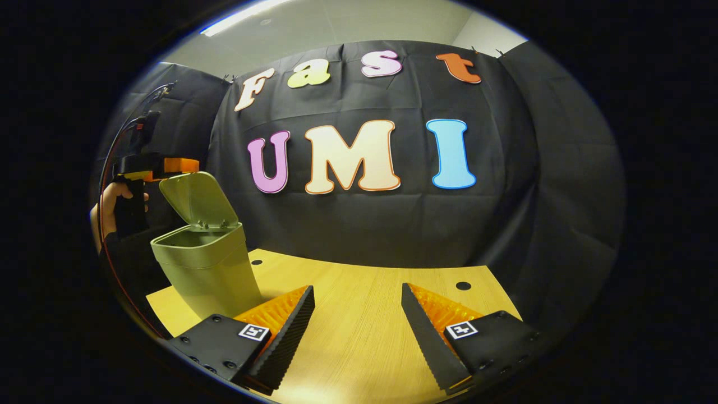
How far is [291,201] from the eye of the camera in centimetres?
71.2

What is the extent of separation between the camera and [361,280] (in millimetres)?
576

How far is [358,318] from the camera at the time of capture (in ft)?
1.256

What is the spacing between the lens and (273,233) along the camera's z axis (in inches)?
29.96

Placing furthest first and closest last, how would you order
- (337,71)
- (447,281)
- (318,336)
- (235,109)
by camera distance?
(235,109) → (337,71) → (447,281) → (318,336)

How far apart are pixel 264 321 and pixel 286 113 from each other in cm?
84.8

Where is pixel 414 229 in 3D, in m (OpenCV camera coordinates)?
(0.201, 0.093, 0.616)

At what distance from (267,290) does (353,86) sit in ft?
3.075

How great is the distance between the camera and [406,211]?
61.3cm

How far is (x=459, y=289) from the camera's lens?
462 mm

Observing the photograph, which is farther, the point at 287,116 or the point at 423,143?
the point at 287,116

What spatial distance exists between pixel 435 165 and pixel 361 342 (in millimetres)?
635

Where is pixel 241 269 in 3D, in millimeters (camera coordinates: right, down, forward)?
(-275, 166, 332)

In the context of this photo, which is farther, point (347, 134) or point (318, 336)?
point (347, 134)

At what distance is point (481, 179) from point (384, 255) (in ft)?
1.590

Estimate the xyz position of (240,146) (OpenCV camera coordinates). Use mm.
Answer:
(-620, -358, 746)

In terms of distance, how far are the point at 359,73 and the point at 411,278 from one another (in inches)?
38.11

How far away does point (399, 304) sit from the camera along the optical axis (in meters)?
0.434

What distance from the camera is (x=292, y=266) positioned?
2.151 feet

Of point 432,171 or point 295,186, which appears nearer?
point 432,171

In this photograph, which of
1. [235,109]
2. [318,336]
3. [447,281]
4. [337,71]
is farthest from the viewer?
[235,109]

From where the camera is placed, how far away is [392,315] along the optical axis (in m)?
0.391

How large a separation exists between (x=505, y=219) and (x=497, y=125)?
0.423 m
